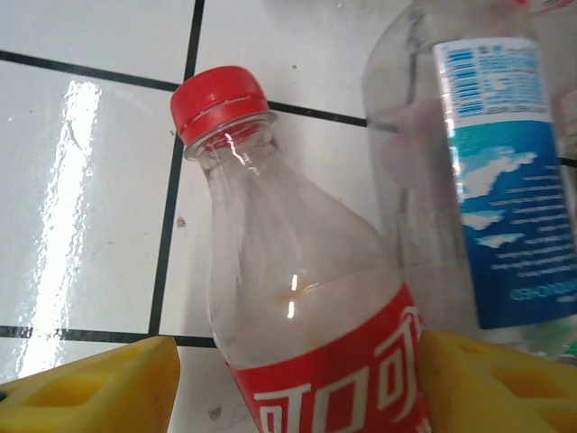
Question: Which is safer from a crop that removes the top part of the photo, the red cap at <225, 94> or the red-labelled bottle at <315, 320>?
A: the red-labelled bottle B: the red cap
Answer: A

Question: Between the claim that the red-labelled bottle at <315, 320> is further left than the red cap at <225, 94> and the claim that the red cap at <225, 94> is further left than the red-labelled bottle at <315, 320>, which is mistaken, the second claim or the first claim?
A: the first claim B: the second claim
Answer: A

Question: Between the red cap at <225, 94> and the red-labelled bottle at <315, 320>, which has the smaller pixel column number, counting from the image's left edge: the red-labelled bottle at <315, 320> or the red cap at <225, 94>?
A: the red cap B: the red-labelled bottle
Answer: A

